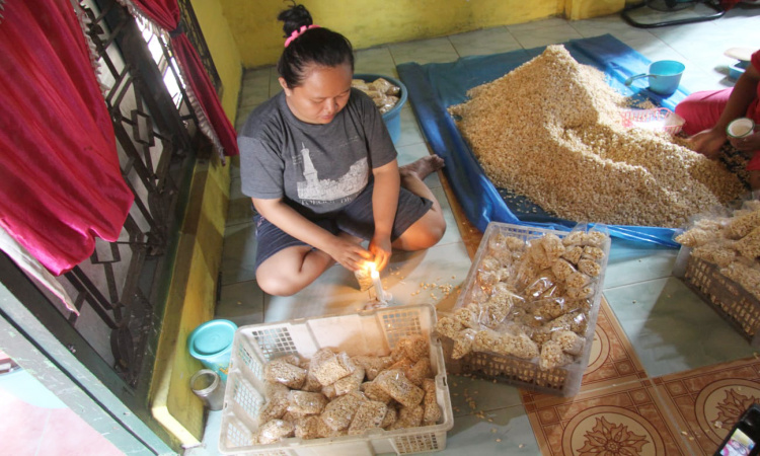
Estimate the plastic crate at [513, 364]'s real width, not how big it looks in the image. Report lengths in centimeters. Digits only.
42
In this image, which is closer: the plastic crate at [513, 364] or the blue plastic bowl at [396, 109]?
plastic crate
